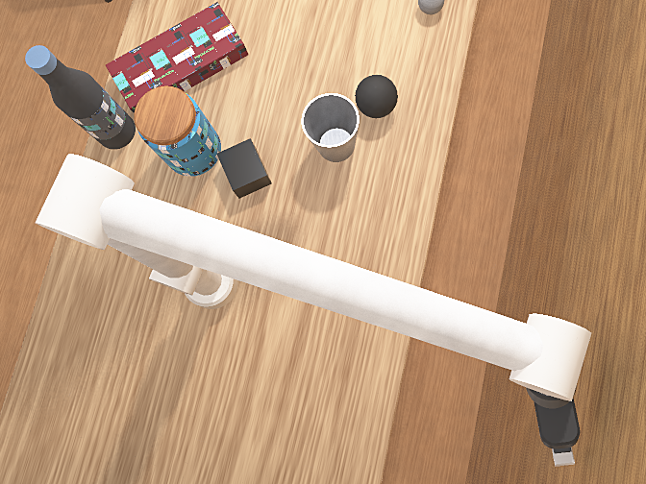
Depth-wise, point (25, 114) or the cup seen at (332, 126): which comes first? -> the cup seen at (332, 126)
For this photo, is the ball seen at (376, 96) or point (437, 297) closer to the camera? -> point (437, 297)
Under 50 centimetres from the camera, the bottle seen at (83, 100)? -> no
